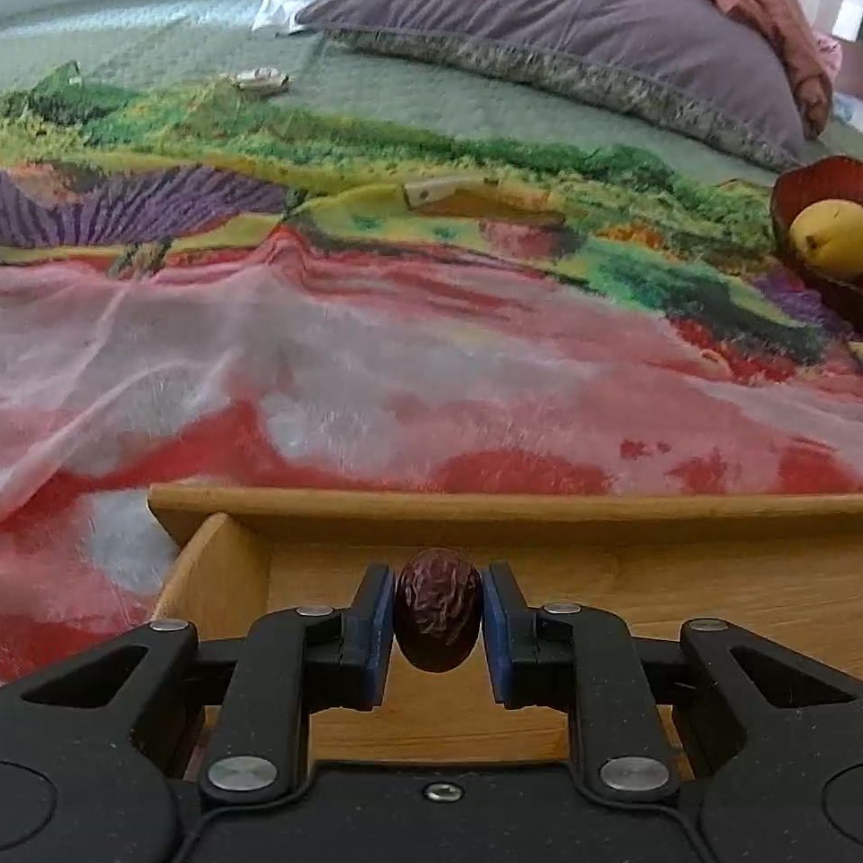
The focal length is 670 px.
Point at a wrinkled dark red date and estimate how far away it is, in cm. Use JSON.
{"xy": [437, 607], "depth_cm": 13.1}
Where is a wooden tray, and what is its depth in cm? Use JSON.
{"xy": [534, 513], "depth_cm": 23.2}
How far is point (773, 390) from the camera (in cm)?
34.8
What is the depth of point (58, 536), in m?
0.215
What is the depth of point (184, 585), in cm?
18.2
